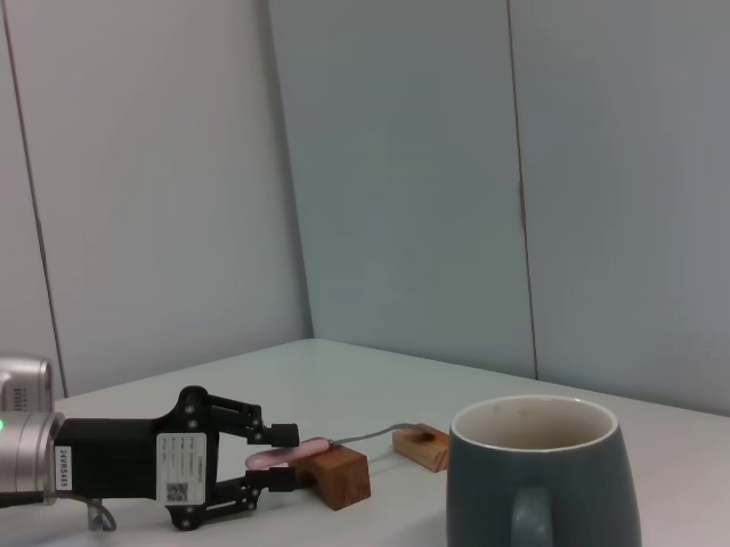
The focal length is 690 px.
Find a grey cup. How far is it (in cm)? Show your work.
Pixel: (534, 479)
Endpoints: (447, 471), (631, 471)
Size in the image = 631 - 447 = 184 px
Physical size ≈ 8.1 cm
Distance = focal length * physical size / size in the image = 690 * 8.1 / 184 = 30.4 cm
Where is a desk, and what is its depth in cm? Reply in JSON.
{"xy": [343, 370], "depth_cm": 80.3}
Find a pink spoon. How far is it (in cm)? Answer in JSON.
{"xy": [331, 442], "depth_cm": 48.4}
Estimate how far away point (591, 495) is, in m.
0.291
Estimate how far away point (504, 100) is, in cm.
66.3
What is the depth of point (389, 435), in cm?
57.5
